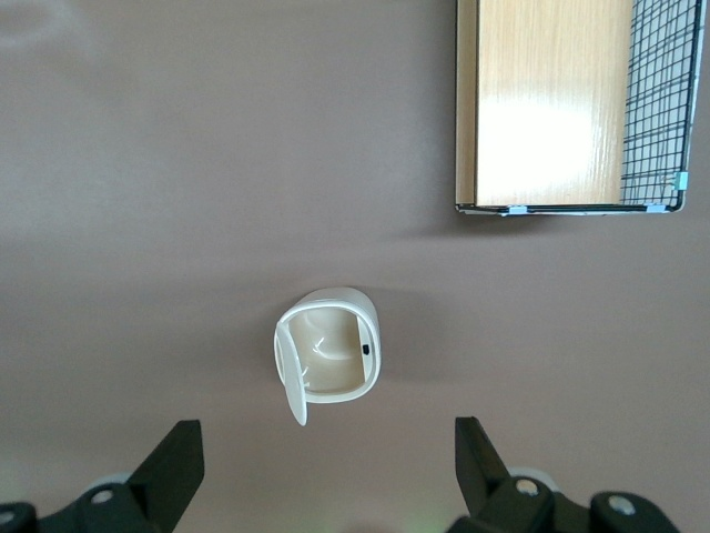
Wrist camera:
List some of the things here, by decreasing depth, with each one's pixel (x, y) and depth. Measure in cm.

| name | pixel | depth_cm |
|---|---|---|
| white plastic container | [327, 345] | 60.2 |
| light wooden board | [541, 83] | 45.4 |
| black wire basket | [667, 36] | 38.9 |

